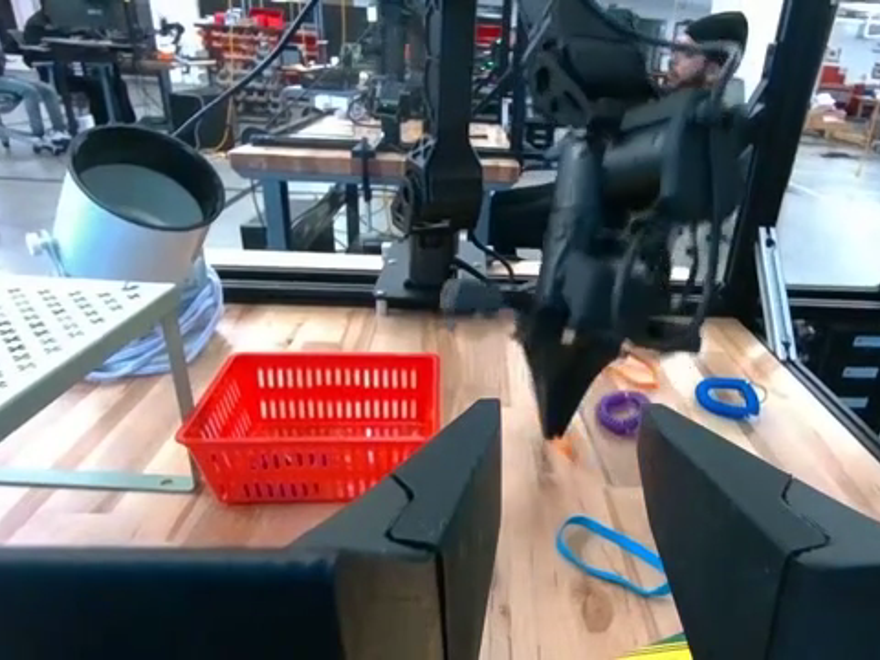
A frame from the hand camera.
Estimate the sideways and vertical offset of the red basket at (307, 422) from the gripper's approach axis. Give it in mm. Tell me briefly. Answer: Move the gripper 172 millimeters left and 162 millimeters down.
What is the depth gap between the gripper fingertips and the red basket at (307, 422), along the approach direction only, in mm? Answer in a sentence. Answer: In the pointing direction, the distance still to close between the jaws and the red basket at (307, 422) is 307 millimeters.
